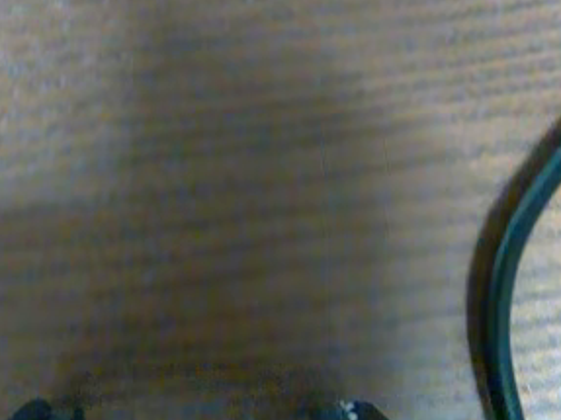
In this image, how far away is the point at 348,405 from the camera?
3.67 inches

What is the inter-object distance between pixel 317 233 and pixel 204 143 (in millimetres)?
23

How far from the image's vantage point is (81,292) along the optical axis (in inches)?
3.79

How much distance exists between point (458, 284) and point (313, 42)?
0.045 metres

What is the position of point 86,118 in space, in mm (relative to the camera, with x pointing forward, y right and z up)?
(98, -31, 15)

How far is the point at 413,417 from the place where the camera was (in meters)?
0.103

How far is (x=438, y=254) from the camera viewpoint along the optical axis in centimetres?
10.5

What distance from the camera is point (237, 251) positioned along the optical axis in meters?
0.100

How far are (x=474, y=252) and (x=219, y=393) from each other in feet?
0.152

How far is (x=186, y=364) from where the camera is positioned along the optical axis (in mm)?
98

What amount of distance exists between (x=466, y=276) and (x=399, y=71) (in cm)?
3.5

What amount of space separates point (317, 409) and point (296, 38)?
5.9 cm

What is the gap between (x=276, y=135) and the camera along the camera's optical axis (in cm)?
10.3

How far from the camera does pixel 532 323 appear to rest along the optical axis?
10.7 centimetres

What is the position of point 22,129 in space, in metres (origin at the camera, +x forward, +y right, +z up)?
(0.097, -0.041, 0.013)

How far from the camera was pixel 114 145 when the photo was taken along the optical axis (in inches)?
3.89

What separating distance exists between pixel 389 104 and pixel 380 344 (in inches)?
1.52

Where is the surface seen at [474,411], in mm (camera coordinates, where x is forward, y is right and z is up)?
(104, 30, -32)
